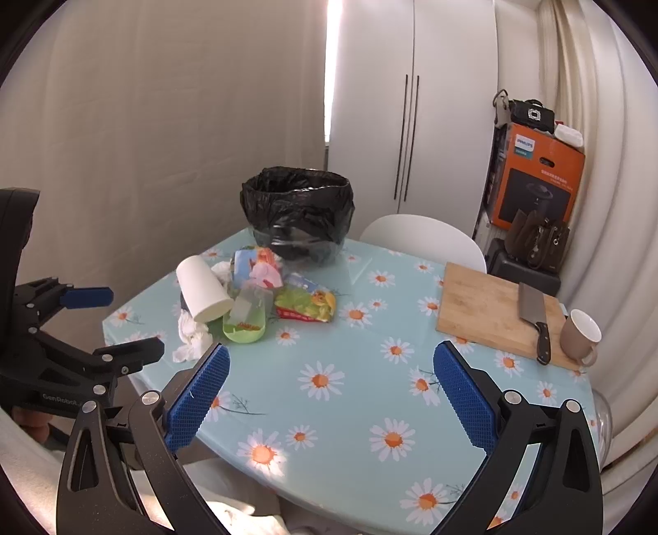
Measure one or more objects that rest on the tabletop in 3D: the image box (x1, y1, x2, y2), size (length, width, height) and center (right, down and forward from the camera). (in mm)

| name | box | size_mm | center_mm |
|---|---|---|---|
| green plastic container | [222, 305, 266, 344] | [68, 42, 47] | [-132, 97, 382] |

